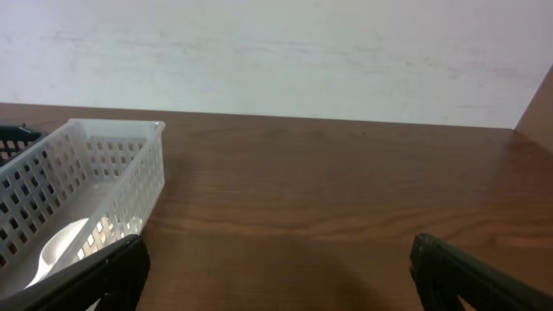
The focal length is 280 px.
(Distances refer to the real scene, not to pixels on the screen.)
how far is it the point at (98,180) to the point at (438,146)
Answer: About 58.6 centimetres
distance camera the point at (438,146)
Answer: About 53.9 centimetres
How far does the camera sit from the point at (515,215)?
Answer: About 37.8 centimetres
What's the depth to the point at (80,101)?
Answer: About 60.7 centimetres
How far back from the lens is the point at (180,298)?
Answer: About 25.9 centimetres
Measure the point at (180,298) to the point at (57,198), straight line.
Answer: About 20.5 centimetres
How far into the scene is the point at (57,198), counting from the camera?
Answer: About 33.4 centimetres
